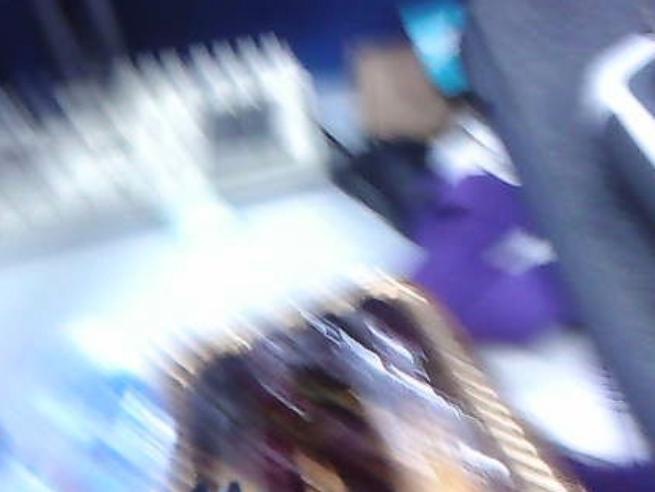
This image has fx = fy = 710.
The point at x=424, y=84 has a depth from the camera of 56.1 cm.
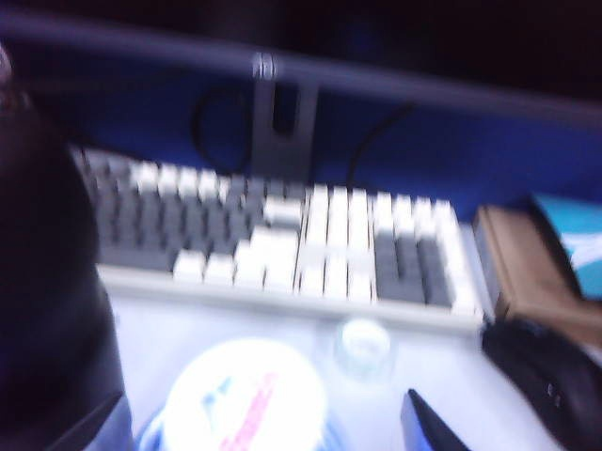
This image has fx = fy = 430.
The point at x=513, y=86 has a depth from the camera of 30.9 cm.
